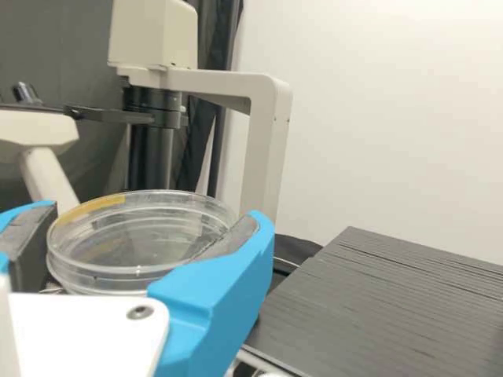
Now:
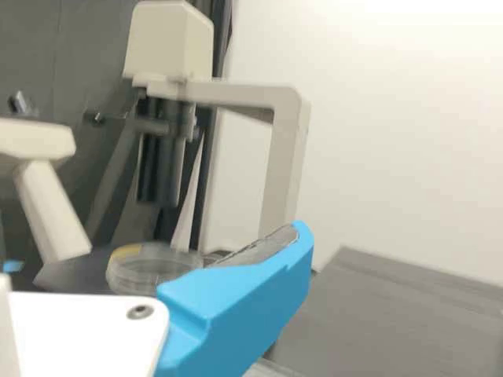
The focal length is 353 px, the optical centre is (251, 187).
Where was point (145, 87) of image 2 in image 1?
[127, 76]
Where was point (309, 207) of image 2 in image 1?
[318, 185]
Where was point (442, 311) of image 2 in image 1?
[439, 291]
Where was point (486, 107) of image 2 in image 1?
out of view
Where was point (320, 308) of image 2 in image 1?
[311, 289]
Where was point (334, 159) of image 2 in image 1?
[344, 136]
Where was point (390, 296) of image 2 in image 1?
[386, 276]
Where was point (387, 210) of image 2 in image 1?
[397, 186]
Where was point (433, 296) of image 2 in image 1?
[432, 276]
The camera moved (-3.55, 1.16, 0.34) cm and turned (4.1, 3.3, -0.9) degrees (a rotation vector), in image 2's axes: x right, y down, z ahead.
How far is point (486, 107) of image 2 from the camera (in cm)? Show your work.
Match in image 1: out of view, so can't triangulate
Depth: about 91.5 cm
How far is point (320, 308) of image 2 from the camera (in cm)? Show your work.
Match in image 1: (311, 289)
Lens distortion: small
With the camera's turn undone = (311, 289) rotated by (-4.1, -3.3, 0.9) degrees = (290, 317)
Shift in x = 290 - 320 = -30 px
Pixels from centre = 290 - 251 = 39 px
Depth = (focal length * move right - pixels from centre * move ahead) / shift = (353 * (-3.55) - 39 * 0.34) / (-30) = (-1253.15 - 13.26) / (-30) = -1266.41 / (-30) = 42.2 cm
